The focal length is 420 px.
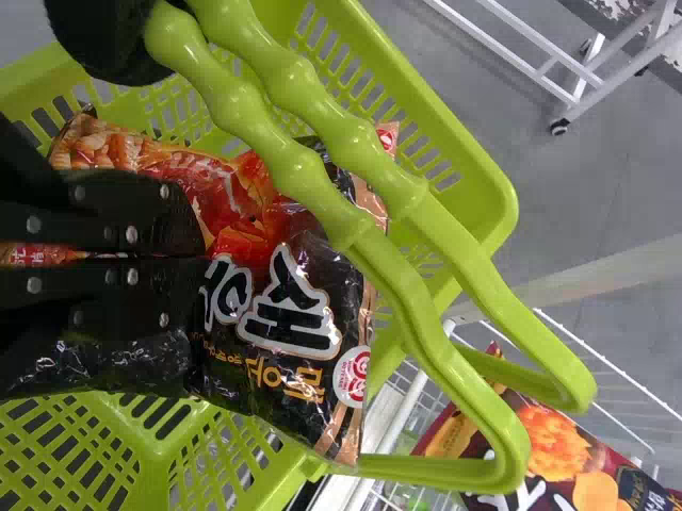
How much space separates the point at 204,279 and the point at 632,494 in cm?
36.7

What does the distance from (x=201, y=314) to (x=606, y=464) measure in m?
0.353

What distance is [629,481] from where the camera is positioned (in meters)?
0.328

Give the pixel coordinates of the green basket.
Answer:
(485, 202)

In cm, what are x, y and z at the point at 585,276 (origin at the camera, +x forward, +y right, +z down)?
(27.2, 15.6, 1.5)

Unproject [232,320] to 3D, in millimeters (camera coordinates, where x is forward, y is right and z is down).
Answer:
(146, -39, 24)

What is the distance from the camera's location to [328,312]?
13.9cm

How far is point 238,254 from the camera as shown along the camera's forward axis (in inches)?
5.95

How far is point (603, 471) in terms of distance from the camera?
0.331 m

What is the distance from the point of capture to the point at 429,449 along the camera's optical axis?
36.8cm

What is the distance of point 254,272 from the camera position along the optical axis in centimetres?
14.8

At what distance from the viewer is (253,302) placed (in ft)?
0.476

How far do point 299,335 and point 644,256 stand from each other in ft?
0.658

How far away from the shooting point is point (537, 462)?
1.074 feet
